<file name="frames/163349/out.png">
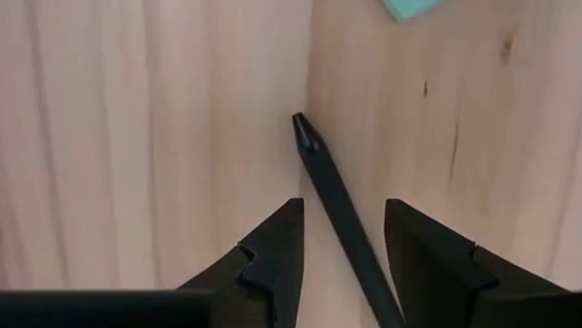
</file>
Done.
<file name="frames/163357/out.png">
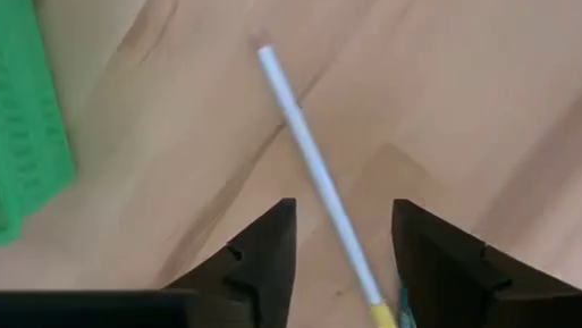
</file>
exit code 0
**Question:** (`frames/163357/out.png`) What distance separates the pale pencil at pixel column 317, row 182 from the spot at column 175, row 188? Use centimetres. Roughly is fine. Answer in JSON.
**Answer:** {"value_cm": 8}

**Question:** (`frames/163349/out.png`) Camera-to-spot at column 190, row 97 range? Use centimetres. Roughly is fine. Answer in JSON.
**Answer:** {"value_cm": 13}

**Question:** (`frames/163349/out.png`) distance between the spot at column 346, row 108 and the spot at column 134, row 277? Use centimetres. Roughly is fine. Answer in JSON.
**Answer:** {"value_cm": 11}

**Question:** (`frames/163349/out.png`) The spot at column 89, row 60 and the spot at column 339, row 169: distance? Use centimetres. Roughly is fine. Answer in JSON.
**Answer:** {"value_cm": 10}

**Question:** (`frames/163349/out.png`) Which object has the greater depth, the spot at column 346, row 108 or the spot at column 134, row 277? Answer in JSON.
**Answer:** {"value": "spot at column 134, row 277"}

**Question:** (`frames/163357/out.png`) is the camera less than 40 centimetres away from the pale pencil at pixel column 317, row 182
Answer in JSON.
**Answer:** {"value": true}

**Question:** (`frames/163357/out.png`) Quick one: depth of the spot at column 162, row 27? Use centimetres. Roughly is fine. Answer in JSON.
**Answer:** {"value_cm": 19}

